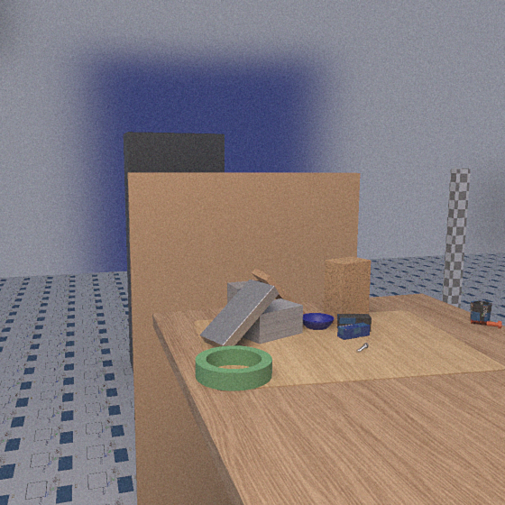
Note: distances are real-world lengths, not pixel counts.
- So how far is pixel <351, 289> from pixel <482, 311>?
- 9.6 inches
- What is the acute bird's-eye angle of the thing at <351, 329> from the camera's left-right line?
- 27°
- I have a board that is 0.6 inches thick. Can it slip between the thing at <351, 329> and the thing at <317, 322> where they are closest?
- yes
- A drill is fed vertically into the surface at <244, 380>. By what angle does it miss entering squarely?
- 90°
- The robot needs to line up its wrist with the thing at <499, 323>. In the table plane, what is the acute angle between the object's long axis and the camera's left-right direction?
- 20°
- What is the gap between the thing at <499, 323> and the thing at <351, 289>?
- 7.1 inches
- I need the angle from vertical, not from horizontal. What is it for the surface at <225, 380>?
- 0°
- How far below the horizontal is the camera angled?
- 10°
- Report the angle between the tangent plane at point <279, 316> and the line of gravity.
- 1°
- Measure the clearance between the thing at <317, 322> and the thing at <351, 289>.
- 0.3 inches
